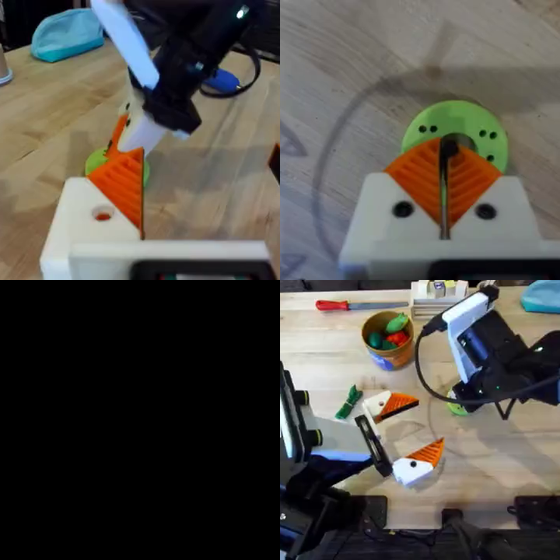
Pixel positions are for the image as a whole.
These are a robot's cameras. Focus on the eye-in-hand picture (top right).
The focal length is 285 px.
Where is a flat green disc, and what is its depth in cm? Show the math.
Location: (451, 117)
Edges: (411, 122), (507, 140)
Size in pixels = √((507 - 411)² + (140 - 122)²) = 98 px
Actual size ≈ 7.9 cm
Distance = focal length × actual size / size in pixels = 285 × 7.9 / 98 = 23.0 cm
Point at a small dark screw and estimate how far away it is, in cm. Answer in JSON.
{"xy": [448, 146], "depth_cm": 18.5}
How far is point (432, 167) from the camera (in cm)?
17.2
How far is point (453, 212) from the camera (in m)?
0.145
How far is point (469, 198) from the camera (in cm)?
15.5
